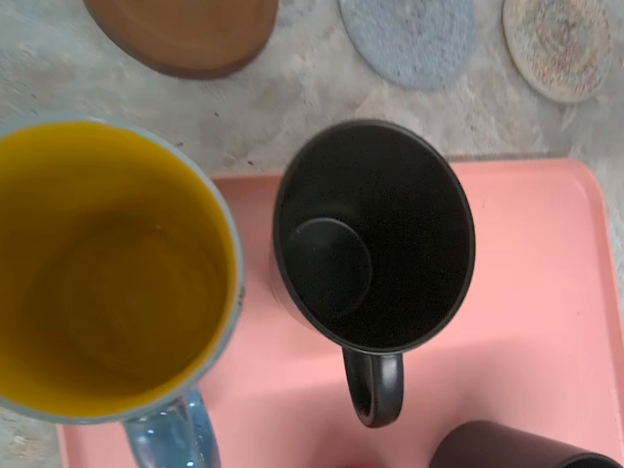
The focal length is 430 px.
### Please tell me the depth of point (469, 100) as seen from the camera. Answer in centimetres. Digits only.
32.4

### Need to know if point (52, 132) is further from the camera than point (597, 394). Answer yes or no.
no

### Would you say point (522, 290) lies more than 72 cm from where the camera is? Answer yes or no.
no

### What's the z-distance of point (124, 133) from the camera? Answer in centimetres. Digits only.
14.9

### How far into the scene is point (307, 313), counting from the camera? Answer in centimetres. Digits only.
16.3

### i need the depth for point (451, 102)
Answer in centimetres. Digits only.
32.0

